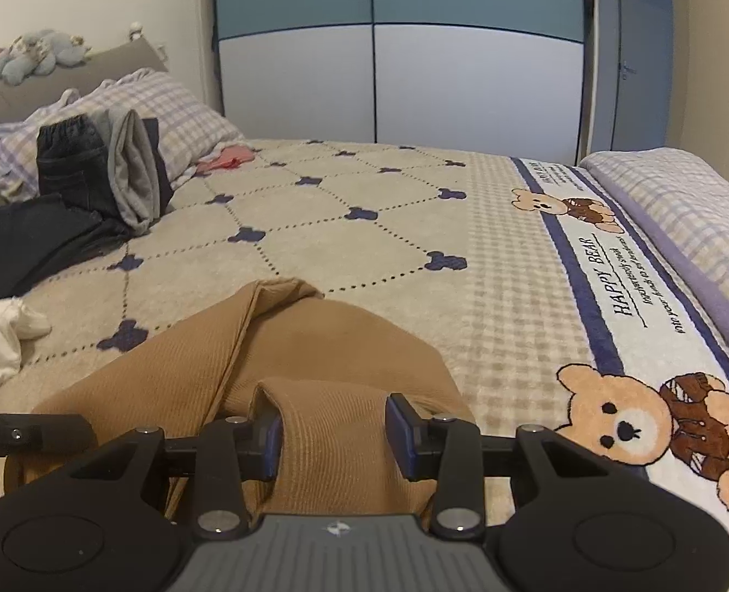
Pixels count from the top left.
Query: Give me the range from the camera to point (537, 104). (in metres) Return JSON.
Result: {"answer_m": 1.404}
Query: Give me the range from the camera to point (302, 9). (in metres) Return JSON.
Result: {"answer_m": 1.422}
Query: Give me the range from the camera to point (67, 214). (in metres) Return JSON.
Result: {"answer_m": 0.562}
Query: Give me the range from the camera to point (250, 152). (in metres) Return JSON.
Result: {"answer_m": 1.092}
